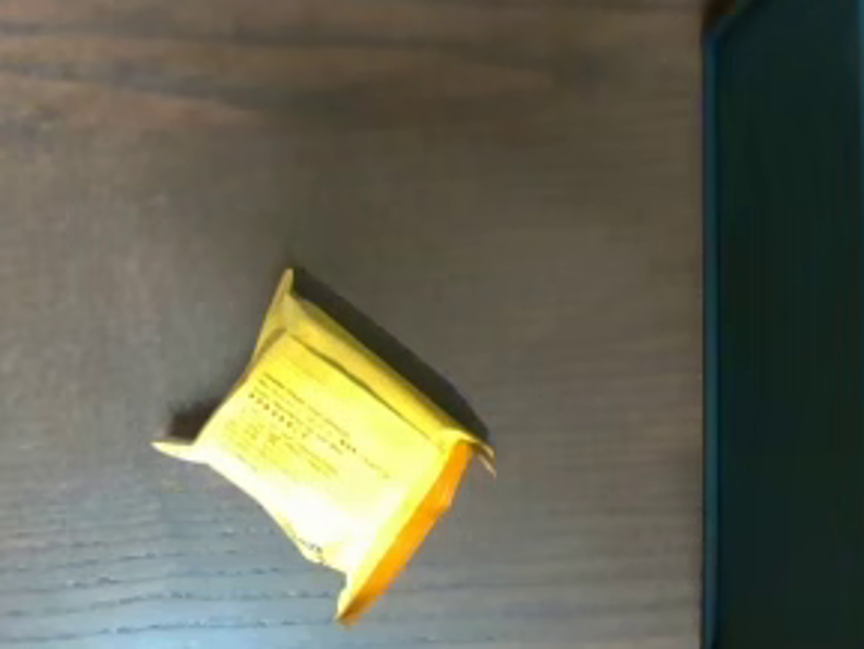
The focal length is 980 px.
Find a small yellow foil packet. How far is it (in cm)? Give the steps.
Position in the image: (330, 438)
Endpoints: (240, 382), (423, 541)
Span in pixels = √((423 - 240)² + (541 - 382)²) = 242 px
Real span ≈ 6.2 cm
Depth = focal length · real span / span in pixels = 980 · 6.2 / 242 = 25.1 cm
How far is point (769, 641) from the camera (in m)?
0.234
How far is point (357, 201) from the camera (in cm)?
27.7
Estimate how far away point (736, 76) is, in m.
0.262
